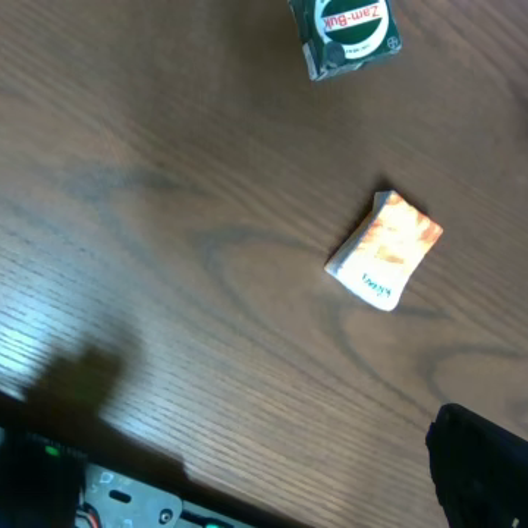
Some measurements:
left/right + up/down from the tool axis to the teal packet
a. 4.2 inches to the right and 2.7 inches down
b. 4.2 inches to the left and 2.7 inches up
c. 4.2 inches to the right and 2.7 inches up
d. 4.2 inches to the left and 2.7 inches down
=> c.
how far do the fingers have to go forward to get to the teal packet
a. 11.4 inches
b. 24.2 inches
c. 51.5 inches
d. 109.7 inches
=> a.
